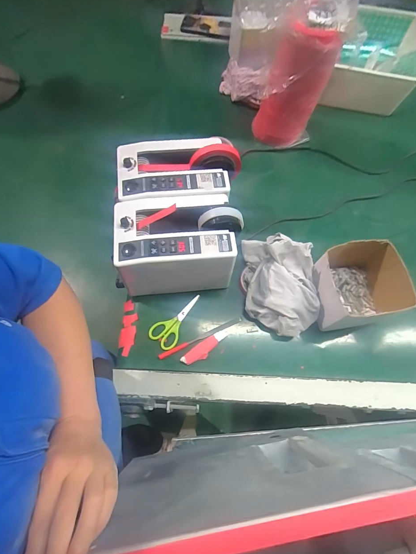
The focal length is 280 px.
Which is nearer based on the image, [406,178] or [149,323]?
[149,323]

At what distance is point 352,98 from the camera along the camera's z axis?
31.96 inches

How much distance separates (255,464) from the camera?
0.36 m

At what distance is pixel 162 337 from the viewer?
55.7cm

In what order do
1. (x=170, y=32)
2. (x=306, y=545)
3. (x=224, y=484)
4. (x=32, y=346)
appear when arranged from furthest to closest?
(x=170, y=32) > (x=306, y=545) > (x=224, y=484) > (x=32, y=346)

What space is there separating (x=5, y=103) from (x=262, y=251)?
2.07 metres

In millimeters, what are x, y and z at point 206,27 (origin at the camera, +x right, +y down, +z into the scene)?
(-4, -782, 929)

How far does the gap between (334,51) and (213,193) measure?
1.244 ft

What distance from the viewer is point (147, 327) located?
0.56 meters

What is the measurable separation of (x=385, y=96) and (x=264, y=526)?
98.6 centimetres

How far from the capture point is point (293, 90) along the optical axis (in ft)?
2.05

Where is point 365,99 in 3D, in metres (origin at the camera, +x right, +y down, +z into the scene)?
(0.434, -0.487, 0.805)

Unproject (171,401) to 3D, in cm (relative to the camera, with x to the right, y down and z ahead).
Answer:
(-6.9, 23.5, 52.2)

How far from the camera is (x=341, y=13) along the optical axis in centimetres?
51.8

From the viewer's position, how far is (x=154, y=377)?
0.53 m

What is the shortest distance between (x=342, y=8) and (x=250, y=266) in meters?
0.48

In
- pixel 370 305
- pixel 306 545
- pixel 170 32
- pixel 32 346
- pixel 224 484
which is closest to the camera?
pixel 32 346

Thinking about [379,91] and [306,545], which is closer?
[306,545]

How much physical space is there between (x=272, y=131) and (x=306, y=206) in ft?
0.74

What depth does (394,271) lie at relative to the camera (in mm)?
560

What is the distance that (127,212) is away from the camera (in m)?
0.52

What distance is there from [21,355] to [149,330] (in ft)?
1.06

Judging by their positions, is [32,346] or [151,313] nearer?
[32,346]
